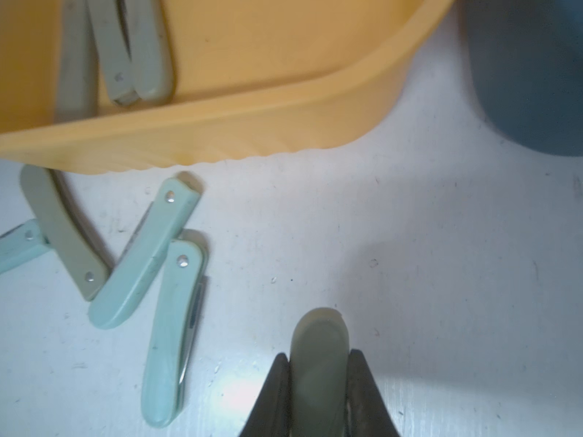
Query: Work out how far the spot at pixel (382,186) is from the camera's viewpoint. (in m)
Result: 0.127m.
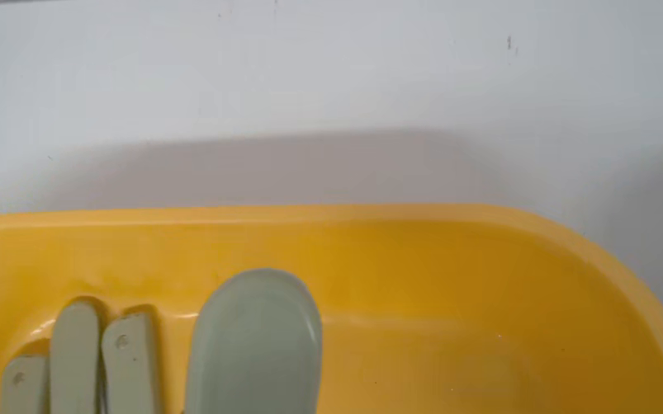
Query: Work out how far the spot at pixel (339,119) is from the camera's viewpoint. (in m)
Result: 0.265m.
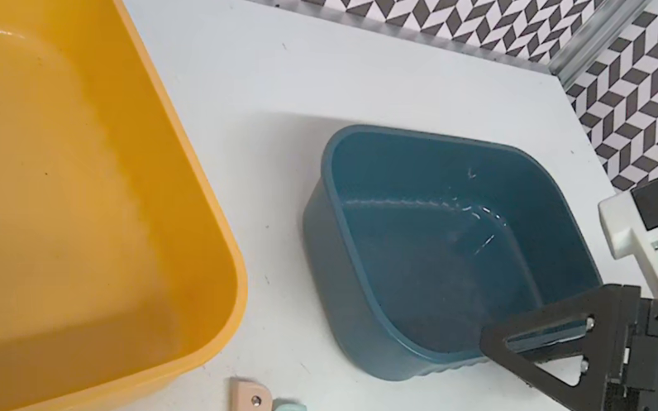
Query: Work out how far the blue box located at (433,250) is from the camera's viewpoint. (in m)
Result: 0.456m.
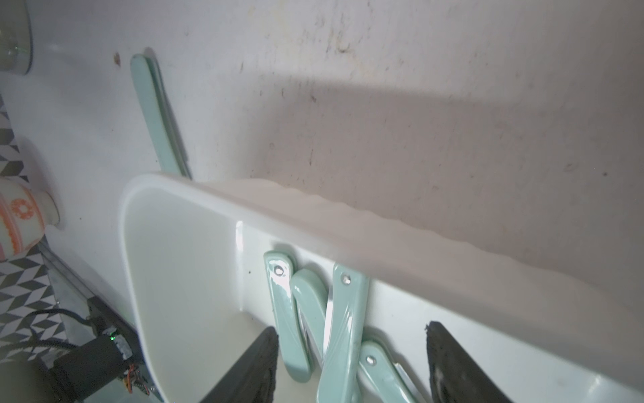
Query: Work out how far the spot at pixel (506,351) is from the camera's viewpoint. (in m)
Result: 0.107m.
